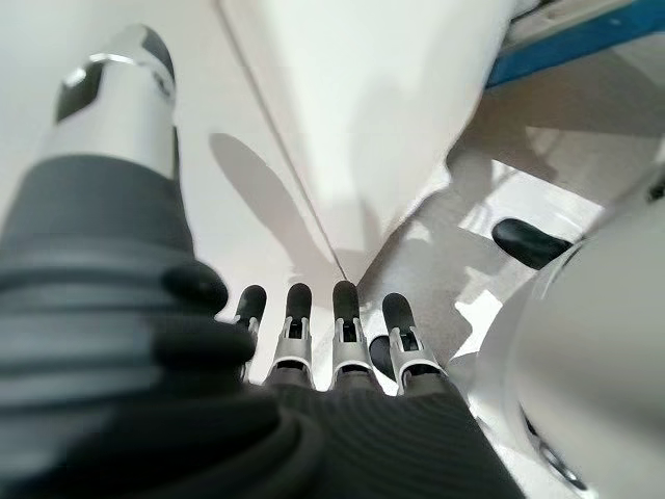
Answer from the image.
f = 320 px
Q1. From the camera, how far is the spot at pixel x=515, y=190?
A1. 23in

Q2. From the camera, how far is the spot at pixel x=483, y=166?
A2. 24in

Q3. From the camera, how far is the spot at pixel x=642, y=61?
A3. 25in

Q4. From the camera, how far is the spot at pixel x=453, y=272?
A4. 21in

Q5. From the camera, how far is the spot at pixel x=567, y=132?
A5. 24in

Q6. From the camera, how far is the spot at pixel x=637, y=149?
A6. 23in

